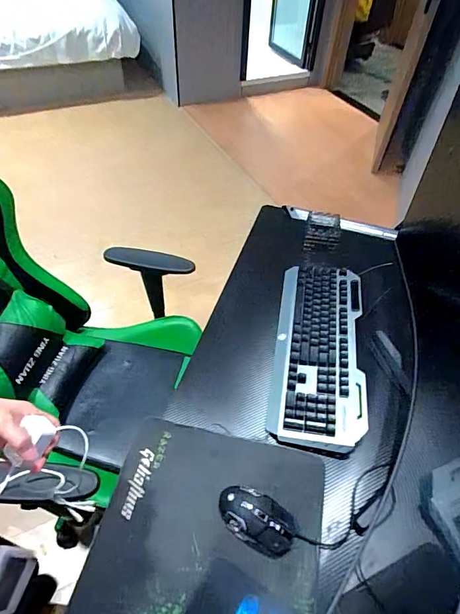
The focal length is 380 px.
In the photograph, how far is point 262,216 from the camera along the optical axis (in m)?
1.158

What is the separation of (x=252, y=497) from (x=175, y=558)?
14.3 centimetres

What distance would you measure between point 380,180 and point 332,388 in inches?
84.19

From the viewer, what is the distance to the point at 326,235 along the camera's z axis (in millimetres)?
1021

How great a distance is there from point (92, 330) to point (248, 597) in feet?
2.748

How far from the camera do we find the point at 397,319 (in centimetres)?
83.9

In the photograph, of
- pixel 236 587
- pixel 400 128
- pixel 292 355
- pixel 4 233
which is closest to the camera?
pixel 236 587

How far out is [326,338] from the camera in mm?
796

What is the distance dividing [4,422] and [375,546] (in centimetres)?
56.2

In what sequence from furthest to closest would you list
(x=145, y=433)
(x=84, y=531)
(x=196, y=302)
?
(x=196, y=302), (x=84, y=531), (x=145, y=433)

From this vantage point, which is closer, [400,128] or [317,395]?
[317,395]

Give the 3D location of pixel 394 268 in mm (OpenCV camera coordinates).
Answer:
(390, -90, 900)

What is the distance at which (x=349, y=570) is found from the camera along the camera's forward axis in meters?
0.566

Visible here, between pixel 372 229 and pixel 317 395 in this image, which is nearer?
pixel 317 395

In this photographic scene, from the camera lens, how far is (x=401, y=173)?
2.344 metres

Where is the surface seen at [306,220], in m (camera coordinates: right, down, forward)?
(0.215, -0.243, 1.072)

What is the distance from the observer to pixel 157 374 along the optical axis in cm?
110.1

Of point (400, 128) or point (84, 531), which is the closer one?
point (84, 531)

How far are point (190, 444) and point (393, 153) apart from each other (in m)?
2.338

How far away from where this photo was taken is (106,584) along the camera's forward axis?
21.65 inches

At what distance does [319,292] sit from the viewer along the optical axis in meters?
0.880

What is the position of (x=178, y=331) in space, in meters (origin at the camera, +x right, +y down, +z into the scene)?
(-0.155, 0.075, 1.147)

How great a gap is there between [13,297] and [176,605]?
2.448ft
